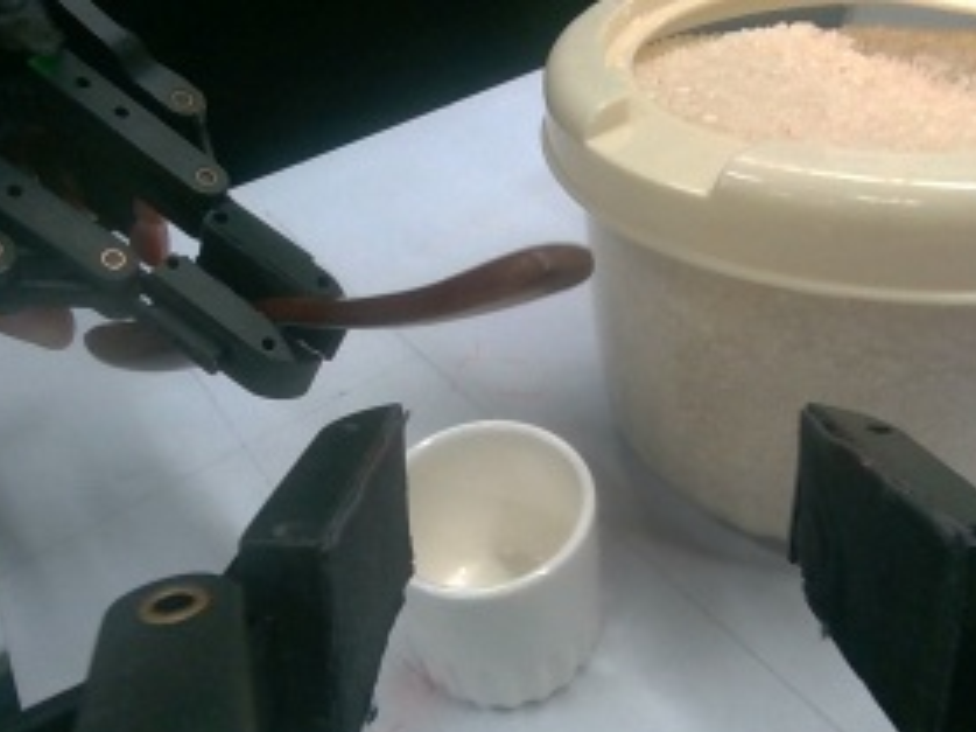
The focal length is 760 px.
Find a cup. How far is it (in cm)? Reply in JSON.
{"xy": [501, 555], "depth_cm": 27.0}
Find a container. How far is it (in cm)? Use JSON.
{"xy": [914, 260], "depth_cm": 15.6}
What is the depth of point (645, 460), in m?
0.285
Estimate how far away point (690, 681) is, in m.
0.239
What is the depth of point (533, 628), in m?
0.205
